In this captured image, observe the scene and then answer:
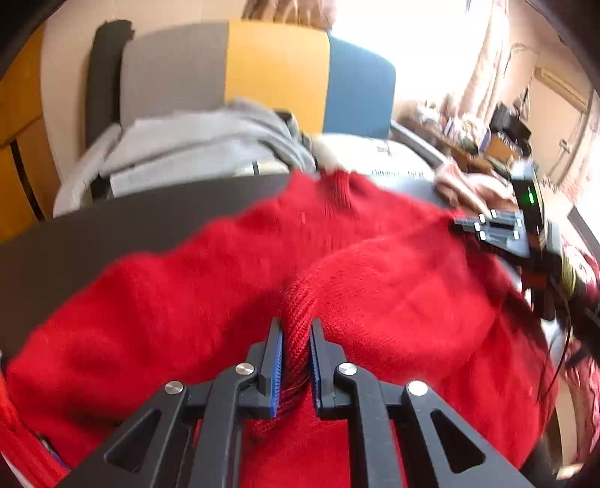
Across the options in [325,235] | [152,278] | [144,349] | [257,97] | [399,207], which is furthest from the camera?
[257,97]

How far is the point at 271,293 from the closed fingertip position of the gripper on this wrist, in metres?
0.058

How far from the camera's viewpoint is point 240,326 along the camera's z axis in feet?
0.544

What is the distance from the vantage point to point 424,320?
0.178 meters

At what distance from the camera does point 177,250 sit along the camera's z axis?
0.204 metres

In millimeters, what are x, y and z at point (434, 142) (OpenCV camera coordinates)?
(845, -716, 1069)

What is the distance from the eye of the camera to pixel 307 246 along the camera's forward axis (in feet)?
0.738

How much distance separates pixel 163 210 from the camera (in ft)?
0.850

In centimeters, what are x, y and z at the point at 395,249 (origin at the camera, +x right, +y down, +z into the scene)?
(10.8, -1.3, 22.9)

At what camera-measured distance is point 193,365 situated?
14.5 centimetres

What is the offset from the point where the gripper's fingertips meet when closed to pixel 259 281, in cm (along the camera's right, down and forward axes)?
(-3.0, -1.8, 6.3)

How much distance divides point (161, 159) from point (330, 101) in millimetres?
671

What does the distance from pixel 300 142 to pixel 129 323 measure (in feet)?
2.463

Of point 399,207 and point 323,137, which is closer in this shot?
point 399,207

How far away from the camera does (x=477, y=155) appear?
91.3cm

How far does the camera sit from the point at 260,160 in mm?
550

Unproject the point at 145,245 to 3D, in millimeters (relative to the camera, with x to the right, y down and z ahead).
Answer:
(-168, -18, 219)

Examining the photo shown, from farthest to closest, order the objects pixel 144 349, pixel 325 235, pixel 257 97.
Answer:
pixel 257 97 > pixel 325 235 > pixel 144 349

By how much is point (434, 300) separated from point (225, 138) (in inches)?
21.88

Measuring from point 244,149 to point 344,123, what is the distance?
1.756 feet

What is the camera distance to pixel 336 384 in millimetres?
72

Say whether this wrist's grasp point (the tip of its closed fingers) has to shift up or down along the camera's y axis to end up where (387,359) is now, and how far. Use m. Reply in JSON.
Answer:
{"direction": "down", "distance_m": 0.038}

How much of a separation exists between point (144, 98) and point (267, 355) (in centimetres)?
85.8

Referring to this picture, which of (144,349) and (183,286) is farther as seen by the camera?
(183,286)

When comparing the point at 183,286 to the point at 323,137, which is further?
the point at 323,137

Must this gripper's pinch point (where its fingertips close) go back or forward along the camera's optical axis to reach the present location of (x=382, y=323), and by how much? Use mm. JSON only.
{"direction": "forward", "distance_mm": 34}

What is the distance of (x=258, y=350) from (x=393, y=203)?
288 millimetres
